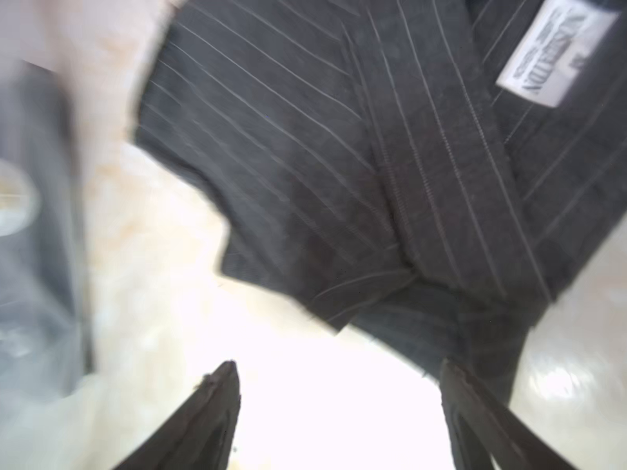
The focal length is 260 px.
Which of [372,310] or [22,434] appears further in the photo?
[22,434]

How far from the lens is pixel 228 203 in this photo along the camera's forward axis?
17.5 cm

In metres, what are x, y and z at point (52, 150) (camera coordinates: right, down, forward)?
(-0.241, -0.073, 0.265)

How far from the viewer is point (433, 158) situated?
115 millimetres

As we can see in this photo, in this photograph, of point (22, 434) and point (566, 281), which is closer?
point (566, 281)

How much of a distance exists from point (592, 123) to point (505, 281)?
6.4 cm

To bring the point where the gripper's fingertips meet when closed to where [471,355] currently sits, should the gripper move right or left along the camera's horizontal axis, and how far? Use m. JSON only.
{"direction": "right", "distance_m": 0.059}

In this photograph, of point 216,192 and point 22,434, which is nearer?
point 216,192

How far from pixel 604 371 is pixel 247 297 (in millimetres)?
175

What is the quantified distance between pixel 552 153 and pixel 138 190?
0.276 meters

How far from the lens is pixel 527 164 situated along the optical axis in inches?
3.95

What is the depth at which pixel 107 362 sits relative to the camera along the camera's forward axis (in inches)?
10.07

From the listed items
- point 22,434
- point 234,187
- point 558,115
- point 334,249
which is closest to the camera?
point 558,115

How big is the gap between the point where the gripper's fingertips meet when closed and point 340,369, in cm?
5.3

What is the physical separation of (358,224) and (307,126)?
58 mm

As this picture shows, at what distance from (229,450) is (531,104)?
168 millimetres

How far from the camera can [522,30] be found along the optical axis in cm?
10.0

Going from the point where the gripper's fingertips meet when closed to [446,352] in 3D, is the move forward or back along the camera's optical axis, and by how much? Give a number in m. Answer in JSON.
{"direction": "forward", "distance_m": 0.019}

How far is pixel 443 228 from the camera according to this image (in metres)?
0.114

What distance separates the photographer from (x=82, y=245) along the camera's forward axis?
0.276m

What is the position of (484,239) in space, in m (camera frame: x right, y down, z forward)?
(0.073, 0.002, 0.106)

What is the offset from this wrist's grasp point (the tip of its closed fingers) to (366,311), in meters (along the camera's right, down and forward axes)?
(0.019, -0.013, 0.038)

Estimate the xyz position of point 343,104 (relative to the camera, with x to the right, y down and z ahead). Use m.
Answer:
(0.016, -0.063, 0.135)

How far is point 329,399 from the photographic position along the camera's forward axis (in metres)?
0.148

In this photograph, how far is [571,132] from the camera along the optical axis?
0.093 metres

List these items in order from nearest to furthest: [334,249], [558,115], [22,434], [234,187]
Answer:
[558,115] < [334,249] < [234,187] < [22,434]

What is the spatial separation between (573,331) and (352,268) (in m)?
0.093
